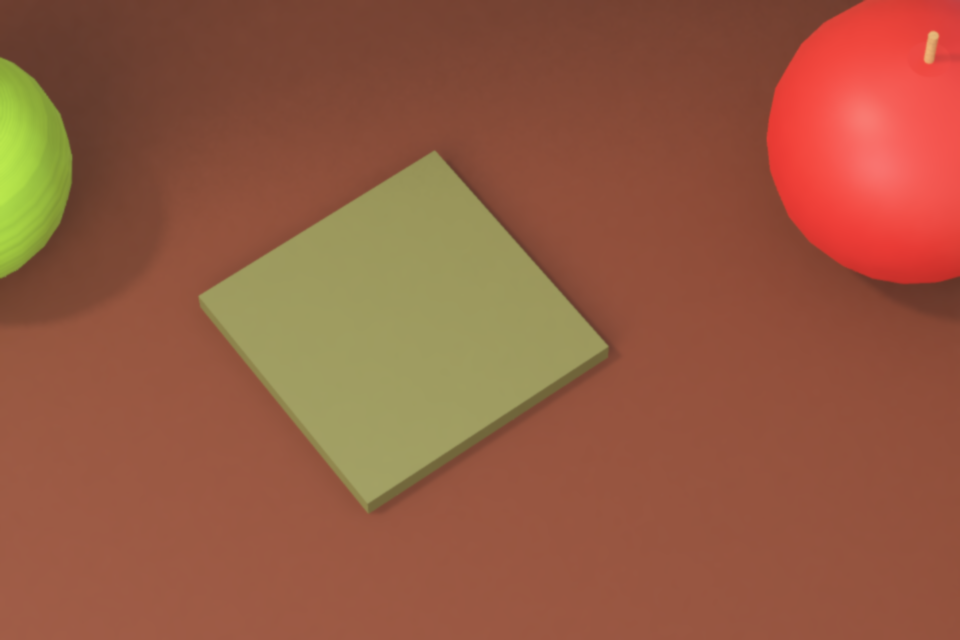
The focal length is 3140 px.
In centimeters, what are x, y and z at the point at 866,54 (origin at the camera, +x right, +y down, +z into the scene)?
(9.8, -6.7, 79.4)

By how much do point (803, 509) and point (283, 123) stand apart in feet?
0.600

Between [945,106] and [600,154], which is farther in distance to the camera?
[600,154]

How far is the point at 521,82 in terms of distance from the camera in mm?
875

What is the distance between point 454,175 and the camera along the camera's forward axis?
85.2 centimetres

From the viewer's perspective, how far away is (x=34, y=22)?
34.95 inches

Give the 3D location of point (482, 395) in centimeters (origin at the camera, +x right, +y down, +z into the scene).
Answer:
(0.1, 2.0, 81.7)

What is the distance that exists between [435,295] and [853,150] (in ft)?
0.393

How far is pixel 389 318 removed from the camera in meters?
0.829

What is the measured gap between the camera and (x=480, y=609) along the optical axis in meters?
0.792

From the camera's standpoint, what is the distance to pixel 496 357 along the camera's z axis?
82.3cm

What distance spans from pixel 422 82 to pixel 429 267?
0.065 metres

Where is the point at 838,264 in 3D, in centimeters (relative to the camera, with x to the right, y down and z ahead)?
(9.6, -1.5, 84.3)

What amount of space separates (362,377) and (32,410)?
87 mm

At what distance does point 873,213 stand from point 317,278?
5.90 inches

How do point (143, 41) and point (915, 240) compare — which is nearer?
point (915, 240)

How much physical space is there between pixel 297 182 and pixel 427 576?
4.93 inches

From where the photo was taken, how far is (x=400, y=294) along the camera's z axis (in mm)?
833

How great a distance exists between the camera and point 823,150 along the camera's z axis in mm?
794

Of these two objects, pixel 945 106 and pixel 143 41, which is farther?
pixel 143 41

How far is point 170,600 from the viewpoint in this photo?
0.794 meters
